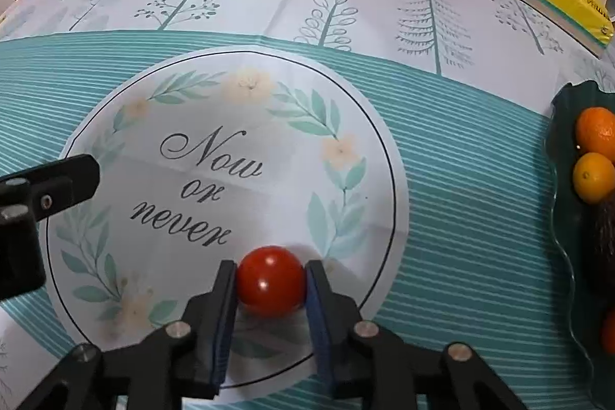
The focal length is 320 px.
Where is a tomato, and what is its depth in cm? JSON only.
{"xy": [271, 280], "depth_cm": 11.0}
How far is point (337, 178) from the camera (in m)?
0.15
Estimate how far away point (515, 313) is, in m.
0.11
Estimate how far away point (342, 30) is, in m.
0.20
